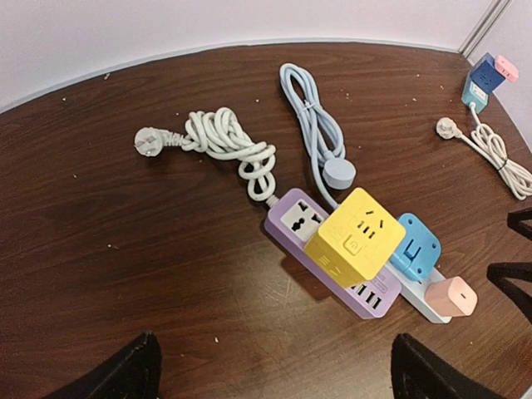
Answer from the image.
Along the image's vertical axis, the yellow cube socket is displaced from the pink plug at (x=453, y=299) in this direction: up.
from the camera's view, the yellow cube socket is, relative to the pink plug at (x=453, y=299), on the left.
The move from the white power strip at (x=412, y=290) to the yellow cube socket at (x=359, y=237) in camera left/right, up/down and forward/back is 8 centimeters to the left, 7 centimeters up and 5 centimeters back.
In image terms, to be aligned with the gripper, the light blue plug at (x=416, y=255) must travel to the left.
